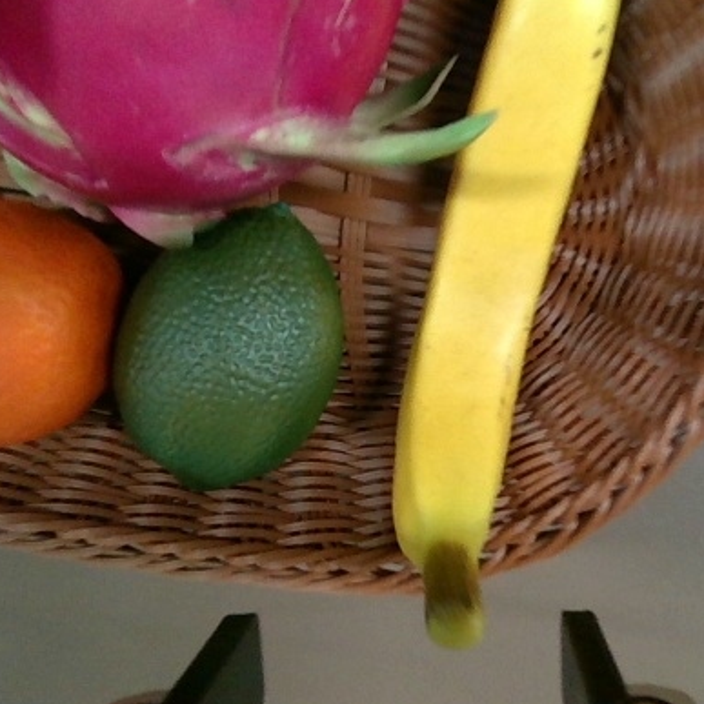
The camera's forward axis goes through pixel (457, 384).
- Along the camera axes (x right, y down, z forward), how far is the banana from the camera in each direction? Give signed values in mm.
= (15, -36, 199)
